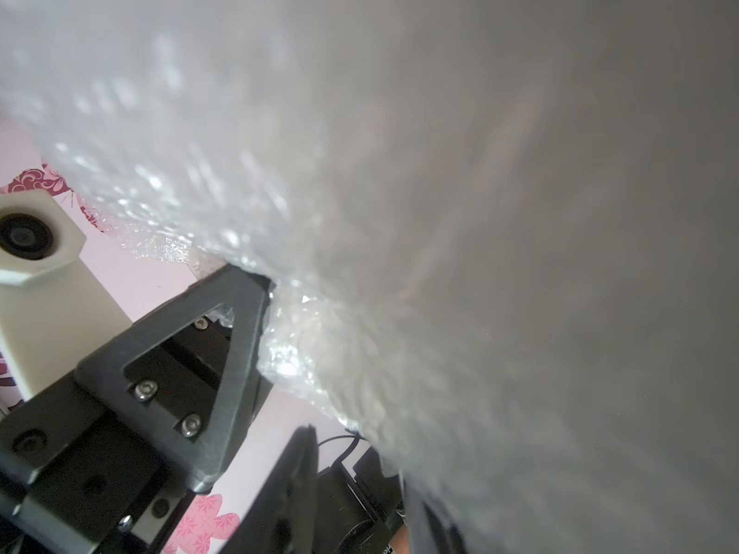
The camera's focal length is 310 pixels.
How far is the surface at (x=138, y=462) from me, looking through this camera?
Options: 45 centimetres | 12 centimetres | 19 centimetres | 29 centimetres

12 centimetres

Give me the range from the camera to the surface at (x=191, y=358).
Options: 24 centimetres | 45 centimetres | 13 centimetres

13 centimetres

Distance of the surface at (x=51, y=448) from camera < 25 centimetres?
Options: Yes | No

Yes

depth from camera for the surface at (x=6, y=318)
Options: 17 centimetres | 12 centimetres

12 centimetres

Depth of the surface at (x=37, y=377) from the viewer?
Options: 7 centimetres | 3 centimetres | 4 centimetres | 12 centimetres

12 centimetres

